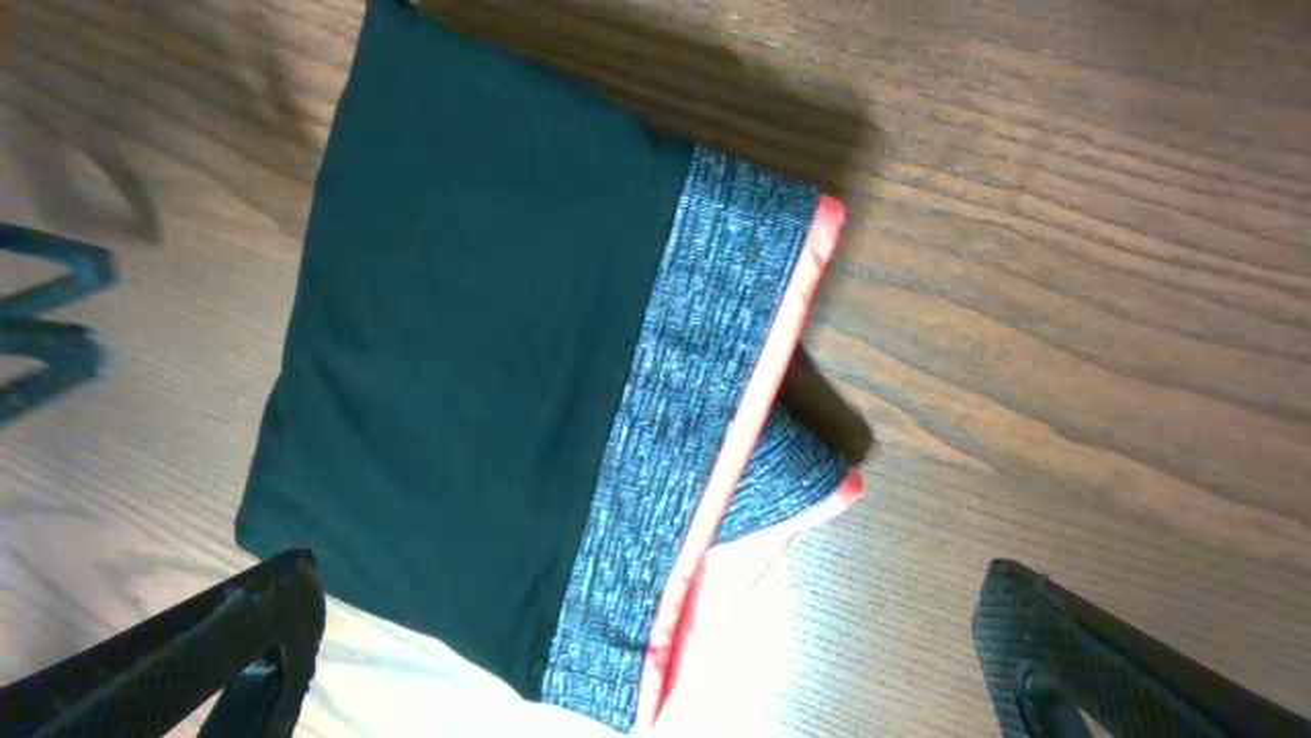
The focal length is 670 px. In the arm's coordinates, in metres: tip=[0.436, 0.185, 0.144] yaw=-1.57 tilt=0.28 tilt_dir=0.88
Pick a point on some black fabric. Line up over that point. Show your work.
Black fabric: at (498, 187)
Spot straight below the gripper: (729, 395)
Error right in the image ≈ -0.074 m
Error up in the image ≈ 0.060 m
Image right, in the arm's axes = (cos(yaw), sin(yaw)) = (cos(-1.57), sin(-1.57)) = (0.001, -1.000)
Image up, in the arm's axes = (-sin(yaw), cos(yaw)) = (1.000, 0.001)
Move = error right × image right + error up × image up = -0.074 × (0.001, -1.000) + 0.060 × (1.000, 0.001) = (0.060, 0.074) m
Target = tip + move = (0.436, 0.185) + (0.060, 0.074) = (0.496, 0.259) m
Length of the move = √(0.060² + 0.074²) = 0.095 m
Lined up to begin with (within 0.02 m)? 0.095 ≥ 0.02, so no
